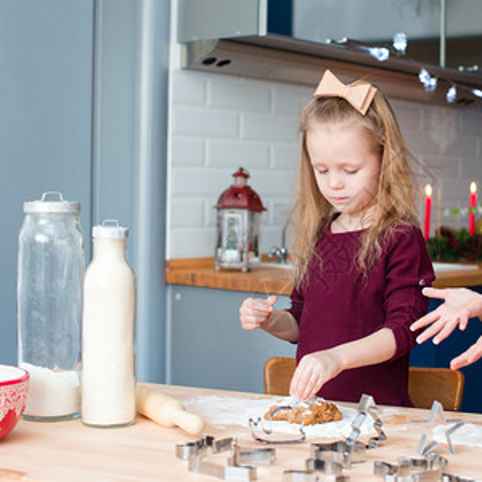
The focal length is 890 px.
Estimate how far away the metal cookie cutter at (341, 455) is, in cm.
108.7
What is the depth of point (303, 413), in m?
1.275
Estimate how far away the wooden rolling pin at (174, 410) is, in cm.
126.3
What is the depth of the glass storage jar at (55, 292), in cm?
129.0
